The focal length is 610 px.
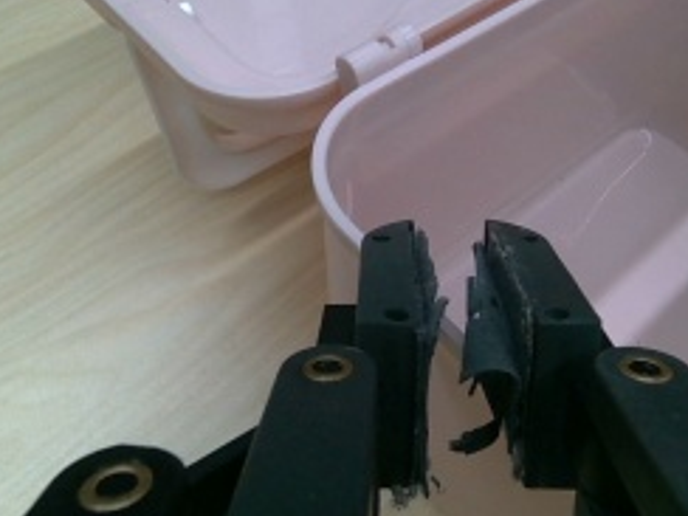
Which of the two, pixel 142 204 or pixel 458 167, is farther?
pixel 142 204

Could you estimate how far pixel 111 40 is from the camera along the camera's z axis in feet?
1.05

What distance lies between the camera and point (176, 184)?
277mm

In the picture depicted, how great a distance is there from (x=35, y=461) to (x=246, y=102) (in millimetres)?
153

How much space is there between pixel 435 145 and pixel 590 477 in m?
0.11

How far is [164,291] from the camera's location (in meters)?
0.25

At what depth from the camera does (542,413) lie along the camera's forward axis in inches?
3.06

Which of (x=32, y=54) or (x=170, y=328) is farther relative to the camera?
(x=32, y=54)

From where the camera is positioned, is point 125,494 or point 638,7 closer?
point 125,494

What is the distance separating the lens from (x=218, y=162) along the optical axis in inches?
9.53

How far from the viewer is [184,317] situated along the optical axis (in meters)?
0.24

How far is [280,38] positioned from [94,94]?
0.489 feet

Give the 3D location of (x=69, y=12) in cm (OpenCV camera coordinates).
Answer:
(-14.3, -12.9, 33.1)

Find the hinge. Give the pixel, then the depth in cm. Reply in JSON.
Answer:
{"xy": [384, 52], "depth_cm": 13.7}

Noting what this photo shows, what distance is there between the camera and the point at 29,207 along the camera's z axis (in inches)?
10.63

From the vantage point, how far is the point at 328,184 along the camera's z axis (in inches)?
4.04

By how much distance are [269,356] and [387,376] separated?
16.4cm

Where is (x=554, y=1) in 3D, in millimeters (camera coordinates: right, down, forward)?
(56, -69, 158)
